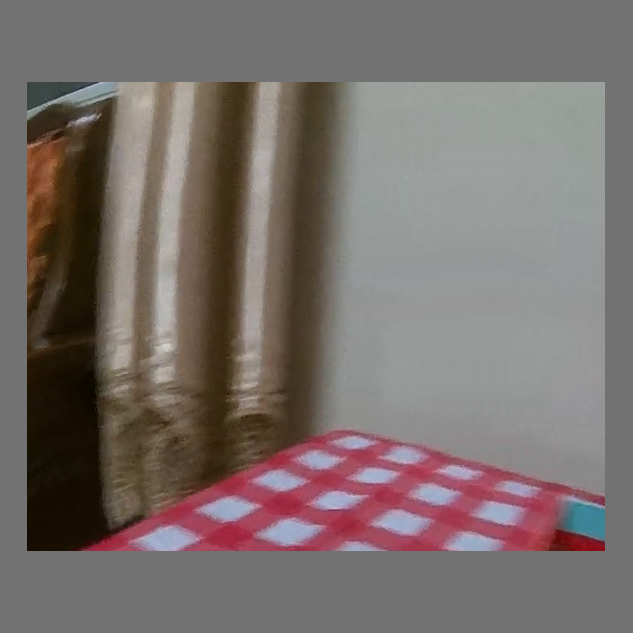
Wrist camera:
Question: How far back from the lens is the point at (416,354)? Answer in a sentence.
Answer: The z-distance from the camera to the point at (416,354) is 0.618 meters.

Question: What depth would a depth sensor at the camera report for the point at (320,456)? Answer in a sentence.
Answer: The distance from the camera to the point at (320,456) is 0.521 meters.

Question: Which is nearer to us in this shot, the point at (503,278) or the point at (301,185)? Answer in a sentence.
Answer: Between the point at (503,278) and the point at (301,185), the one that comes first in depth is the point at (503,278).

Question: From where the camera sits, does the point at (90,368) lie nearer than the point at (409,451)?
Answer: No

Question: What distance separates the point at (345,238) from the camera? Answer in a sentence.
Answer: The camera is separated from the point at (345,238) by 0.659 meters.

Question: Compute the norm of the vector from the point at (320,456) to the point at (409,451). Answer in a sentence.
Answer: The vector from the point at (320,456) to the point at (409,451) has a length of 0.090 meters.

